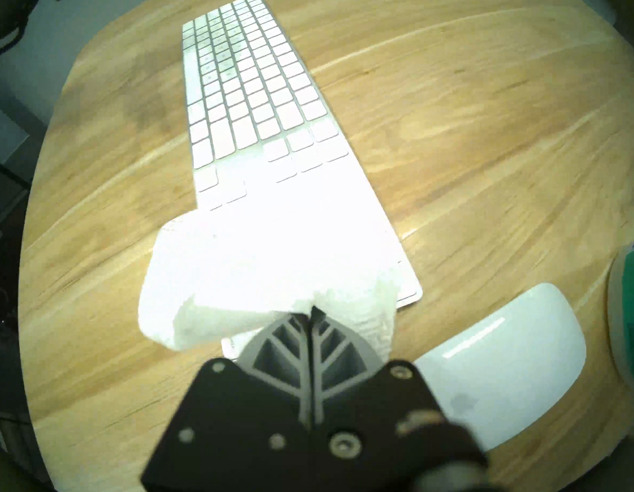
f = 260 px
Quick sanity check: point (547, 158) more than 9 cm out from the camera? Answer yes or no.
Yes

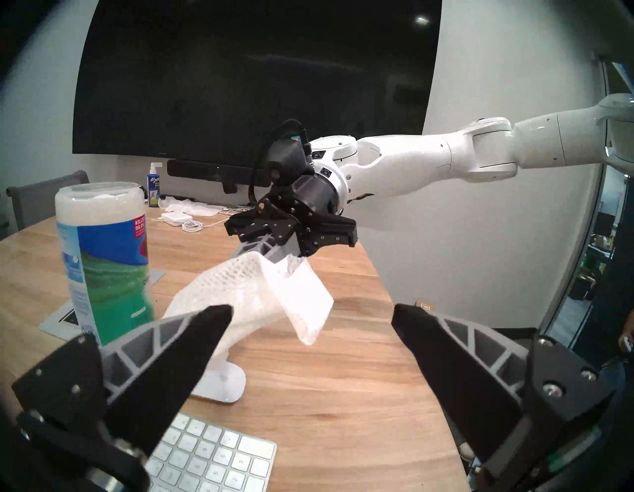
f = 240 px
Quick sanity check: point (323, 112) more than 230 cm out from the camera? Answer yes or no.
No

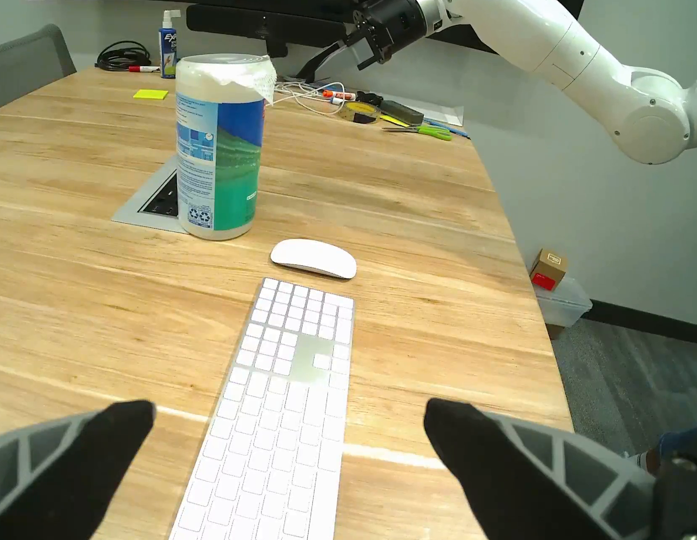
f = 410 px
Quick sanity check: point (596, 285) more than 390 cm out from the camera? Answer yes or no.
No

